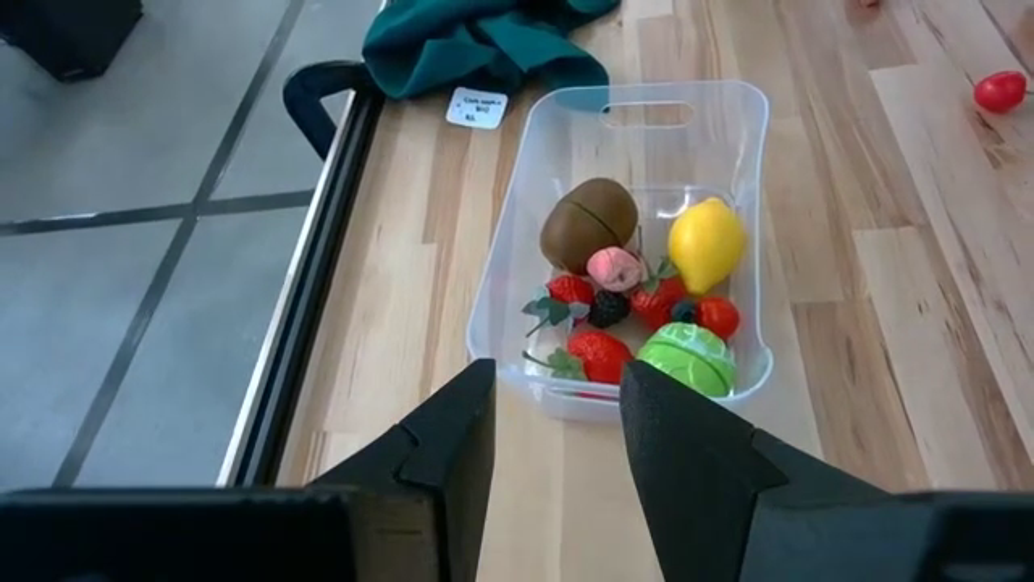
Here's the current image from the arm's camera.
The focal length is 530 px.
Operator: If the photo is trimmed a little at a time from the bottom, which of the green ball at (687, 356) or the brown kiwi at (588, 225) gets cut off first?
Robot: The green ball.
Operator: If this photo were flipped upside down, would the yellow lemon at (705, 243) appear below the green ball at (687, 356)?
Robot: Yes.
